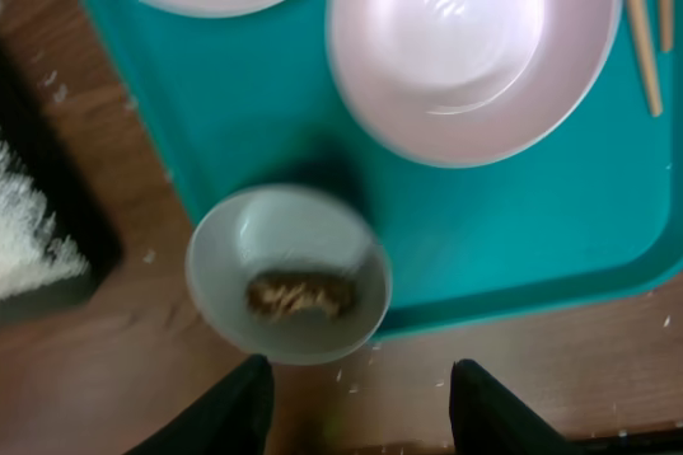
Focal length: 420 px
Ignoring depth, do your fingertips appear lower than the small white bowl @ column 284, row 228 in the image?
yep
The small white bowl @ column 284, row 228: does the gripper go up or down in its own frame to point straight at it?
down
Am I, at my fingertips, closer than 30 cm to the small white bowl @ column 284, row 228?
yep
